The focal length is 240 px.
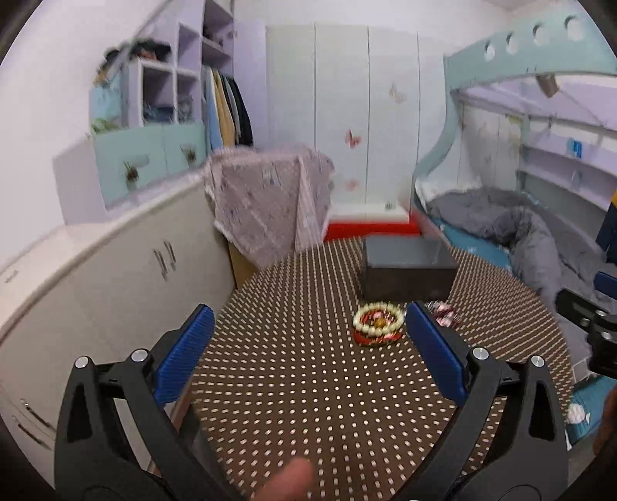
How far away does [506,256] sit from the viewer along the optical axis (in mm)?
908

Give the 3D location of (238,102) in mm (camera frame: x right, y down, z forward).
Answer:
(-466, -899, 1338)

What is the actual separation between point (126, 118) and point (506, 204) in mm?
2115

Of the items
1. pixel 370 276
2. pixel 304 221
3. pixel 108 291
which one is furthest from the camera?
pixel 304 221

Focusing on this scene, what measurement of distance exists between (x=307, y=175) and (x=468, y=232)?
3.132 ft

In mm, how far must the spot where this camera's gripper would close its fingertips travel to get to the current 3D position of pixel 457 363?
86

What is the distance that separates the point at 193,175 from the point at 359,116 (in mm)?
1202

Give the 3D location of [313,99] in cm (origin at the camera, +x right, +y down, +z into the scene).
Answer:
(2.9, -100.2, 151.1)

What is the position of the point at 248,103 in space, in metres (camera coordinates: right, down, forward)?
(-0.432, -0.962, 1.462)

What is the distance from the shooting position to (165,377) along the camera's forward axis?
60 millimetres

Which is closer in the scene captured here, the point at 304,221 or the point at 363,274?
the point at 363,274

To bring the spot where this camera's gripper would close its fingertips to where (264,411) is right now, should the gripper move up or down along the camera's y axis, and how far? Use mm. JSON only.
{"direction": "down", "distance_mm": 134}

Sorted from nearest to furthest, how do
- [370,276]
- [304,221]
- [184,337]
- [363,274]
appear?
[184,337] < [370,276] < [363,274] < [304,221]

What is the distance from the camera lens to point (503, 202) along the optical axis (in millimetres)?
1220

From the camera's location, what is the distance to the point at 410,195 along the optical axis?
5.773ft

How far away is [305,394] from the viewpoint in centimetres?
20.7

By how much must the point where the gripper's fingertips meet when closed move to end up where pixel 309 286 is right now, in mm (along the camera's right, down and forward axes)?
(0, 44, 253)

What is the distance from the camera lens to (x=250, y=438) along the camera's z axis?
0.156 meters

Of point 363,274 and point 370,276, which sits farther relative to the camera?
point 363,274

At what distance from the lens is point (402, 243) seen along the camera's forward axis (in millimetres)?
362

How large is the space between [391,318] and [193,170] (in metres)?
1.106

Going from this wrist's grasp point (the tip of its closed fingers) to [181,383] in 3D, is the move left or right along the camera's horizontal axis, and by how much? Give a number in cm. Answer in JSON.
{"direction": "left", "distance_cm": 4.9}

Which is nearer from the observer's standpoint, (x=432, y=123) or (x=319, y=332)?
(x=319, y=332)

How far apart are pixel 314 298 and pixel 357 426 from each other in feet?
0.680

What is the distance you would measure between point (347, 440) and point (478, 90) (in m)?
2.166

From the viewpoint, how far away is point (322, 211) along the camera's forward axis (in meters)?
1.473

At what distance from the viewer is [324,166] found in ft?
4.839
